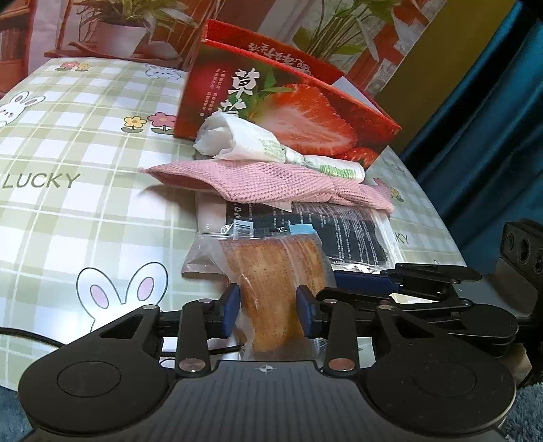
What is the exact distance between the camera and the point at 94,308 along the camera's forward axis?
0.463 ft

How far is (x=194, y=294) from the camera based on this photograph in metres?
0.185

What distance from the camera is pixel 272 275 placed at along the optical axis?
151 millimetres

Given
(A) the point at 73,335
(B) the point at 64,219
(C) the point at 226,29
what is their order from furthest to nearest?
(C) the point at 226,29, (B) the point at 64,219, (A) the point at 73,335

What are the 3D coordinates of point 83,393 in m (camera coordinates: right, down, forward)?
(-0.044, 0.040, 0.038)

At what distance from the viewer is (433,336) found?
0.062m

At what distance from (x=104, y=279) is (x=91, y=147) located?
0.160 m

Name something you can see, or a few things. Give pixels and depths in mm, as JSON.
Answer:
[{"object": "white tied bag", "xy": [251, 143], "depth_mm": 238}, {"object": "tabletop", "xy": [68, 211], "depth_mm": 170}, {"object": "strawberry box", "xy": [288, 101], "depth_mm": 274}, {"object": "wrapped bread", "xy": [275, 278], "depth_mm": 151}, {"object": "pink knitted cloth", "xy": [271, 183], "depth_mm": 240}]

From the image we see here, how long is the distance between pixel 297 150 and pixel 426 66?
2.175 ft

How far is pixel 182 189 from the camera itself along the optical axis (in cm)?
24.3

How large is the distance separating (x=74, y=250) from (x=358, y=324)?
0.664ft

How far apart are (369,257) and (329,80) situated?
402 mm

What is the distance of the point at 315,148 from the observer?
34.0cm

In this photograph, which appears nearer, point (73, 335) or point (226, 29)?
point (73, 335)

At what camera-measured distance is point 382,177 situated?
0.502 metres

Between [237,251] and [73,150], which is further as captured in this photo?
[73,150]

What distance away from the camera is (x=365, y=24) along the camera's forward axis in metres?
0.470

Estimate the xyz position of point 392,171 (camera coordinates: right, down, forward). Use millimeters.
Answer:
(316, -139, 562)
